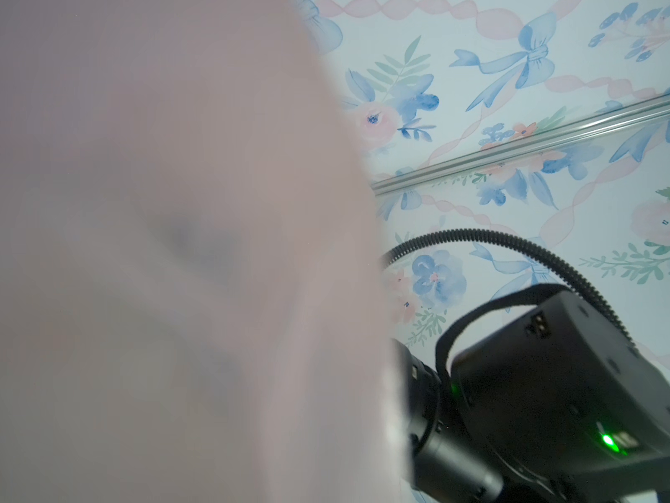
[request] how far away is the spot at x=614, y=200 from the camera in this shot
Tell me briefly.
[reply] Roughly 62.9 cm from the viewpoint.
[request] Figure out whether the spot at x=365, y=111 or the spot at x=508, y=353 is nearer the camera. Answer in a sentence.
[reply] The spot at x=508, y=353 sits closer.
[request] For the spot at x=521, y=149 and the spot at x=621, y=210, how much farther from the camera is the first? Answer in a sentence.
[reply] The spot at x=521, y=149 is 10.0 cm farther back.
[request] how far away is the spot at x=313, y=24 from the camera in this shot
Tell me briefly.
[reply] 44.8 cm or so.
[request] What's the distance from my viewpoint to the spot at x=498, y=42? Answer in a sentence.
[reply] The camera is 49.5 cm from the spot at x=498, y=42.
